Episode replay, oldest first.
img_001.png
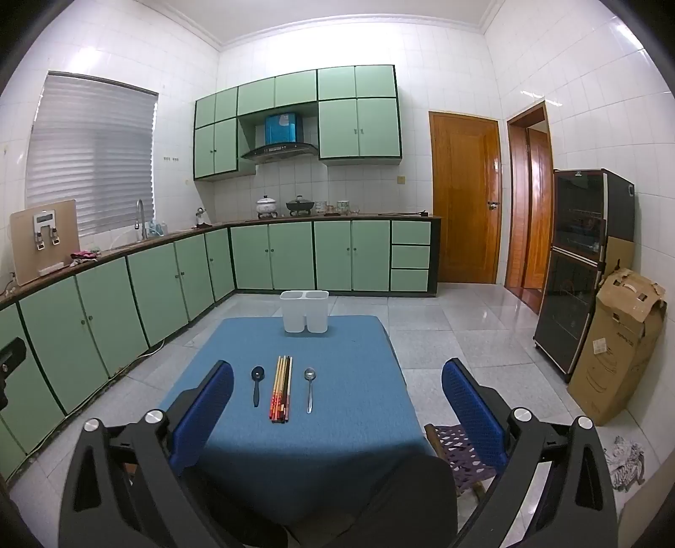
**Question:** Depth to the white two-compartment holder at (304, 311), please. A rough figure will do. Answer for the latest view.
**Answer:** about 0.8 m

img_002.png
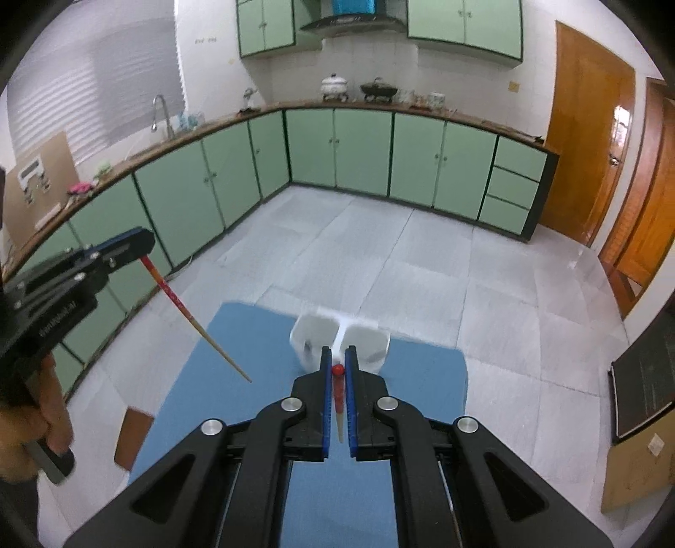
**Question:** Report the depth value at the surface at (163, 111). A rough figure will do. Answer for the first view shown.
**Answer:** about 1.8 m

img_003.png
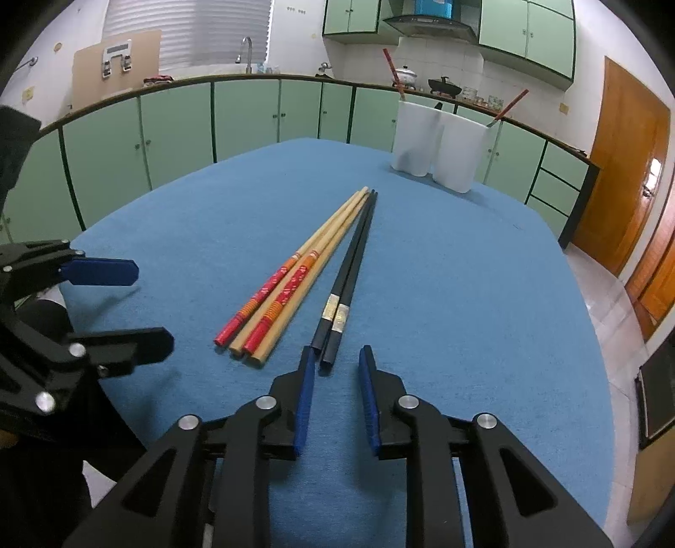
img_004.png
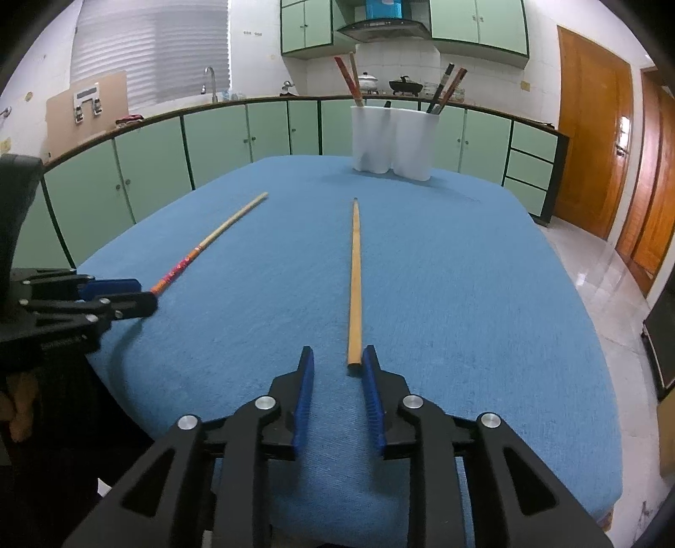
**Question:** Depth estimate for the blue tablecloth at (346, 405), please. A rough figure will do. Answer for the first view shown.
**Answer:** about 0.5 m

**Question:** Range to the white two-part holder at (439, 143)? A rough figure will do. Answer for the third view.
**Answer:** about 0.3 m

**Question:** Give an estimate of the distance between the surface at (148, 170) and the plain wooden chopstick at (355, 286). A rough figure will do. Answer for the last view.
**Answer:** about 1.5 m

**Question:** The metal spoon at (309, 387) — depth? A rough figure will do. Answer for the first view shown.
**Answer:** about 0.6 m

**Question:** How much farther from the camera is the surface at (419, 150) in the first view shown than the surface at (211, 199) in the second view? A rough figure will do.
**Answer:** 1.0 m

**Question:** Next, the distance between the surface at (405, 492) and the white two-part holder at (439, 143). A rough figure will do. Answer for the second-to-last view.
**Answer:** about 0.4 m

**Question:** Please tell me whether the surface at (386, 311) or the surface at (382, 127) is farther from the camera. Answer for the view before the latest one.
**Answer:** the surface at (382, 127)

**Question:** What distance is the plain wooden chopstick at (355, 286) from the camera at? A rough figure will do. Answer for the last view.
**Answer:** about 0.2 m

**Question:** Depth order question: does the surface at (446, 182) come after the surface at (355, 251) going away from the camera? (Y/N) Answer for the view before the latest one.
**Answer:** Y

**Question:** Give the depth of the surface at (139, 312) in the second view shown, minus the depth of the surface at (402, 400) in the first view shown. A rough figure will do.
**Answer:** 0.7 m

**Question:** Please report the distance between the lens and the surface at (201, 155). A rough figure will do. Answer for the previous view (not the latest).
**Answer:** about 1.2 m

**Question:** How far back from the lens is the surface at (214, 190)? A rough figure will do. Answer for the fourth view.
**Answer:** about 0.4 m

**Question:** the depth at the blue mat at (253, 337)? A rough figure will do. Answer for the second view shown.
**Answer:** about 0.5 m

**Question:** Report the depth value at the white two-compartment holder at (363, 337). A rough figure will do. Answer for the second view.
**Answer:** about 0.4 m

